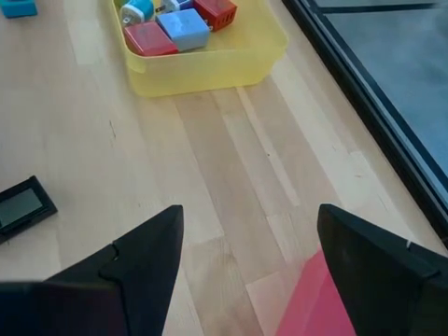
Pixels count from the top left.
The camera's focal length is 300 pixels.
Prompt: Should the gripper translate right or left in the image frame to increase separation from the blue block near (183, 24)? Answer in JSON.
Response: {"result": "right"}

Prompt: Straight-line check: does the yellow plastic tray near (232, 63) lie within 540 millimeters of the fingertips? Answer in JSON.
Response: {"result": true}

